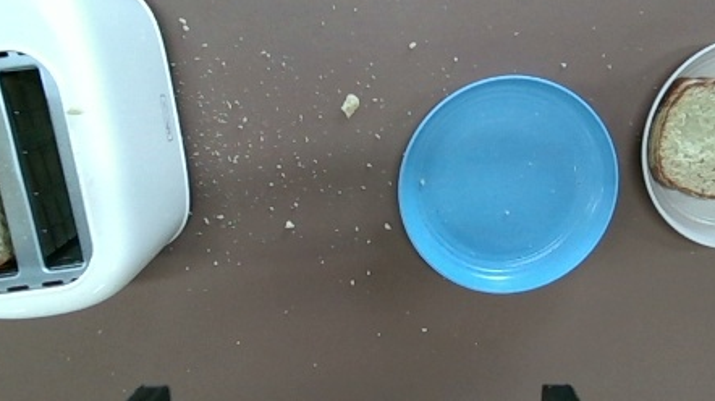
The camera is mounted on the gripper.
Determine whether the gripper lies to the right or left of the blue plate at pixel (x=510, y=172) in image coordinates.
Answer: Left
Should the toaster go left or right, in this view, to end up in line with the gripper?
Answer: Right
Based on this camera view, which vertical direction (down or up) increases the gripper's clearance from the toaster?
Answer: Down
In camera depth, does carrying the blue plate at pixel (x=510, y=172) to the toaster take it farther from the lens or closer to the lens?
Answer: Closer
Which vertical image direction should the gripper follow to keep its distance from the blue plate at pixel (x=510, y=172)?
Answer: Down
